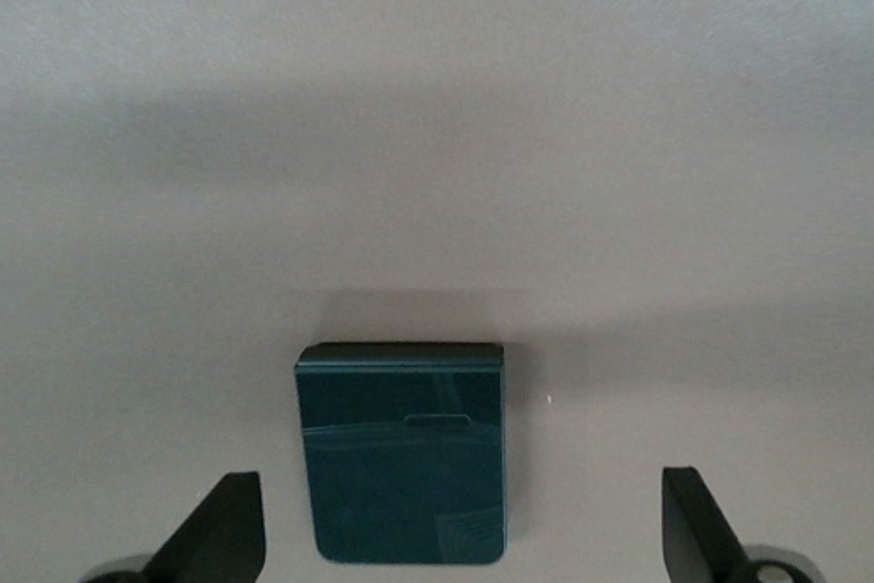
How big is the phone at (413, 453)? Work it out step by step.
Actual size ≈ 6.8 cm
Endpoints: (305, 455), (504, 452)
Apparent size = sqrt((504 - 305)^2 + (455 - 452)^2) = 199 px
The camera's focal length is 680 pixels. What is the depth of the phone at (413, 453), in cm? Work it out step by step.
Distance from the camera = focal length * actual size / apparent size = 680 * 6.8 / 199 = 23.2 cm
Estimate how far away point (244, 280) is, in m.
0.237
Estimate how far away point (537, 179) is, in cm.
22.4
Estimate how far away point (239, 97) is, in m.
0.220
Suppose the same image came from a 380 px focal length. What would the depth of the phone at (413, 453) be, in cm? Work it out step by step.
Distance from the camera = focal length * actual size / apparent size = 380 * 6.8 / 199 = 13.0 cm
